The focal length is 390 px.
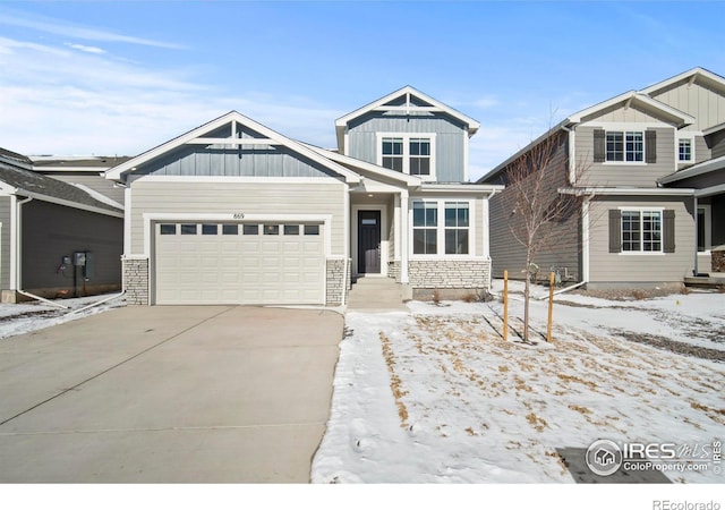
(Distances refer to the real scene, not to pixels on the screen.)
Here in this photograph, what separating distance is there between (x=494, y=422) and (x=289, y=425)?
1917mm

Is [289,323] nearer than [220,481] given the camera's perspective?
No

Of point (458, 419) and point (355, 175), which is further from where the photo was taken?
point (355, 175)

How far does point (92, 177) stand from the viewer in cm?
1759

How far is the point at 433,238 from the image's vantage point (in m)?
12.6

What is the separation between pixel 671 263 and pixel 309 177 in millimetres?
13198

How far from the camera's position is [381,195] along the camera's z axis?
12688 mm

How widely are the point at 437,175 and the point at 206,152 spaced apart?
26.0ft

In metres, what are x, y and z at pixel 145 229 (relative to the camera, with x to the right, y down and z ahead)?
(-6.01, -0.71, 10.76)

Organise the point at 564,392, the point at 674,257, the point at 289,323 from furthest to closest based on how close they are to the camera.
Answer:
the point at 674,257
the point at 289,323
the point at 564,392

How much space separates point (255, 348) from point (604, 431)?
4.87 meters

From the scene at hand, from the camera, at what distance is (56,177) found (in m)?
17.6

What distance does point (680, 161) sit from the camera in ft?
51.9

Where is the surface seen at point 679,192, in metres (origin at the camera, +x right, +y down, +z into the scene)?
(11.24, -2.23, 13.77)

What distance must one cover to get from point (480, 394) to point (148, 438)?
331cm

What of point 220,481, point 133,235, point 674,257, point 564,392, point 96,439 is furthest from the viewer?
point 674,257

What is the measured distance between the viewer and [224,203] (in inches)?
428

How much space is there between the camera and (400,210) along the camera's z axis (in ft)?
39.2

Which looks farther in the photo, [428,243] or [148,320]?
[428,243]

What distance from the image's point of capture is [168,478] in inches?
109

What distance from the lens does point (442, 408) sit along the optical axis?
3.94 m

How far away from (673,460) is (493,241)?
18.8m

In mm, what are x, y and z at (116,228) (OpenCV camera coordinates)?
(-10385, -1122, 16359)
